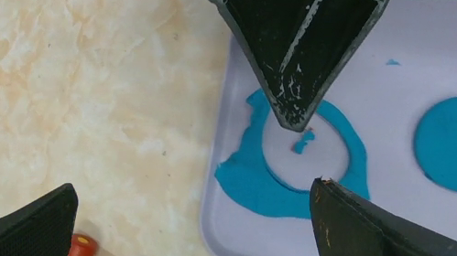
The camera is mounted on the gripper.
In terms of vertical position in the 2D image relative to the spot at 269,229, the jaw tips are further up.
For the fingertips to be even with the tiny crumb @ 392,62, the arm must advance 13.8 cm.
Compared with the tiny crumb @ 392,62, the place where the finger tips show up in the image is lower.
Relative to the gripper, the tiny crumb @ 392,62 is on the right.
